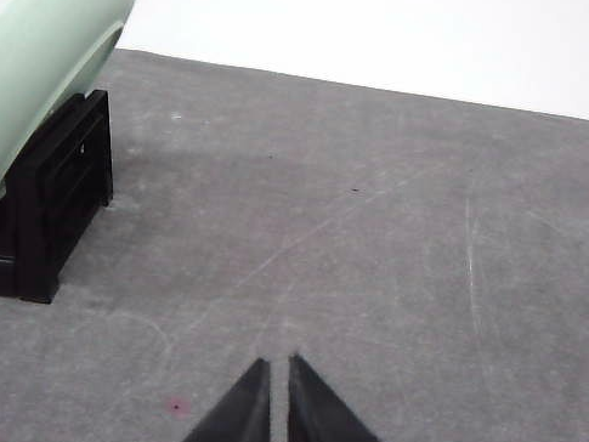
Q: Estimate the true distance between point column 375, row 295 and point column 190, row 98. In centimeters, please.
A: 33.8
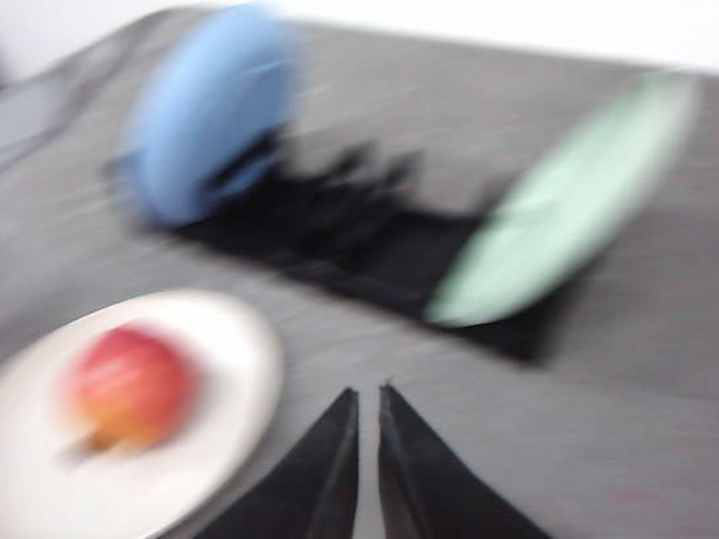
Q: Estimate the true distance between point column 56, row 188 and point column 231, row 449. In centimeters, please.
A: 41.9
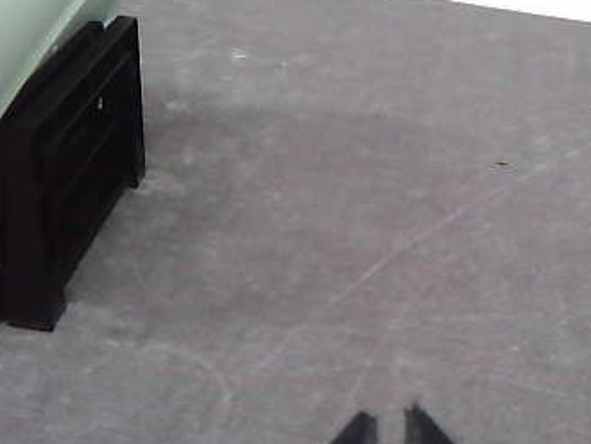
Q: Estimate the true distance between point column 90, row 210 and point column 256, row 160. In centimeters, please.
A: 10.7
